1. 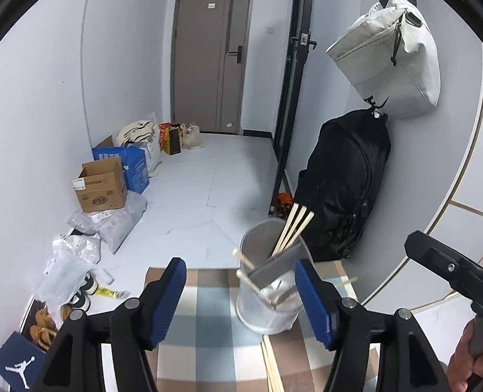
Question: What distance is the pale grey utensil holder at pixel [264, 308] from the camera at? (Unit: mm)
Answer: 243 millimetres.

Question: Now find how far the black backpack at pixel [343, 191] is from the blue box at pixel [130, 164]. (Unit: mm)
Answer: 1160 millimetres.

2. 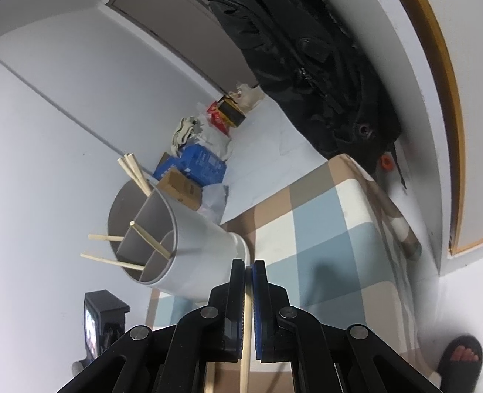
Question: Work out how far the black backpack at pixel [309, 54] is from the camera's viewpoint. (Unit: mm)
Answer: 235 millimetres.

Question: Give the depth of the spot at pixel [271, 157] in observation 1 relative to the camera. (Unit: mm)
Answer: 2018 millimetres.

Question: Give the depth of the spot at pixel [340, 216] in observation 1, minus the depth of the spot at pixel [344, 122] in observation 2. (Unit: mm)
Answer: 168 millimetres.

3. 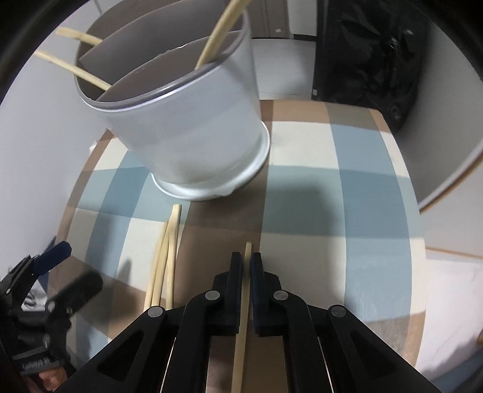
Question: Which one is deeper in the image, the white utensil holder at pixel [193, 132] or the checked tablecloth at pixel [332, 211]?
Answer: The checked tablecloth.

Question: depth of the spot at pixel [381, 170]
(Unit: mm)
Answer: 146 millimetres.

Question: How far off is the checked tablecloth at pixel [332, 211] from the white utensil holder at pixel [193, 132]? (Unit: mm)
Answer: 117 millimetres.

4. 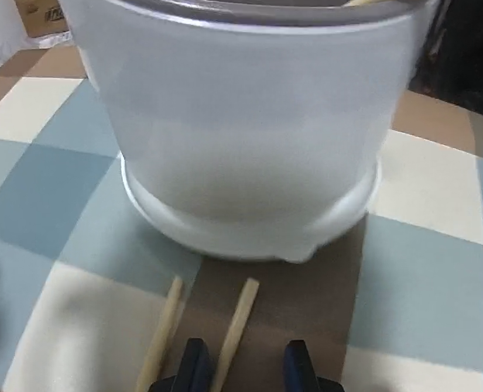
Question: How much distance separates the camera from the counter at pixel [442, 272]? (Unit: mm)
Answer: 139 millimetres.

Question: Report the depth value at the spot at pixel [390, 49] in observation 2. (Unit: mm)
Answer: 130 millimetres.

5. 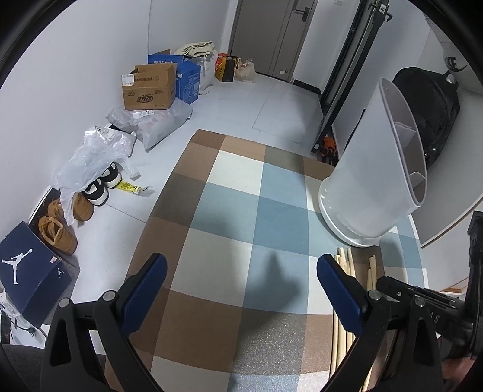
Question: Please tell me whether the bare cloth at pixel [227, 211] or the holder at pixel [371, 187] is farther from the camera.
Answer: The bare cloth.

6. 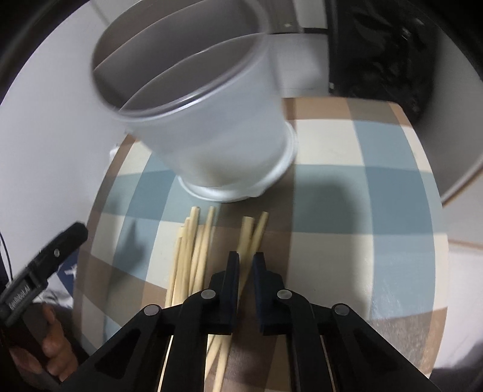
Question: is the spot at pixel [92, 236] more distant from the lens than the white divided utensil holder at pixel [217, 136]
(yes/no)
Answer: Yes.

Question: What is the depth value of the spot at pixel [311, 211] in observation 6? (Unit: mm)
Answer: 143 millimetres.

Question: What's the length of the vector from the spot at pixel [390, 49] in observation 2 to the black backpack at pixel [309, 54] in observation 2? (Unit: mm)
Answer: 124 millimetres.

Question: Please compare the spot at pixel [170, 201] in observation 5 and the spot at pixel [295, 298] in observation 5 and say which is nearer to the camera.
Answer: The spot at pixel [295, 298] in observation 5.

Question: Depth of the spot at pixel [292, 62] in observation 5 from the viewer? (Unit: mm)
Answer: 1725 millimetres.

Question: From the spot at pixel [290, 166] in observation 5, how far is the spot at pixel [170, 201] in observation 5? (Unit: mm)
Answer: 176 millimetres.

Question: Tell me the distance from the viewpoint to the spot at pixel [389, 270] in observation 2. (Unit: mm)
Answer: 160 millimetres.

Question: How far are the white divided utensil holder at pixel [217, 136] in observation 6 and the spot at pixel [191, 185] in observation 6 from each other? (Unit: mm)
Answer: 74 millimetres.

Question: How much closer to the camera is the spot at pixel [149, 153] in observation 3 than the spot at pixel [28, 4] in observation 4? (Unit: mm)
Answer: 698 millimetres.

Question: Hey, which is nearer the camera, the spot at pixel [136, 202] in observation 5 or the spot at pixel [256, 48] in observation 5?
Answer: The spot at pixel [136, 202] in observation 5.

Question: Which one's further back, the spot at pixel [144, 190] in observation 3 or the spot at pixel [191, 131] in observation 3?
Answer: The spot at pixel [144, 190] in observation 3.

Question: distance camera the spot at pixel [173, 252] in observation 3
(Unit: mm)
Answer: 142 millimetres.

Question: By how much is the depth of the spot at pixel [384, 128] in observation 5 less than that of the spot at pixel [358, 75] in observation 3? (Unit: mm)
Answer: 88 millimetres.

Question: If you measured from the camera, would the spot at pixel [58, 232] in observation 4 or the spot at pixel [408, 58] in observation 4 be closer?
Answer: The spot at pixel [408, 58] in observation 4.

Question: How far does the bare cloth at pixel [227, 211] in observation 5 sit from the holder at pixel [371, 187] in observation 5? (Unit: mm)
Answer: 151 millimetres.

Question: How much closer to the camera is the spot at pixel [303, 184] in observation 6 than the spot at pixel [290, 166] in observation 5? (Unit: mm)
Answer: 113 millimetres.

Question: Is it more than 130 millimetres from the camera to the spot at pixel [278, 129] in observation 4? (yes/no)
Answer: No.

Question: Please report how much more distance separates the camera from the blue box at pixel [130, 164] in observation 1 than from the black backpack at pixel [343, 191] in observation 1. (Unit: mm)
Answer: 691 millimetres.

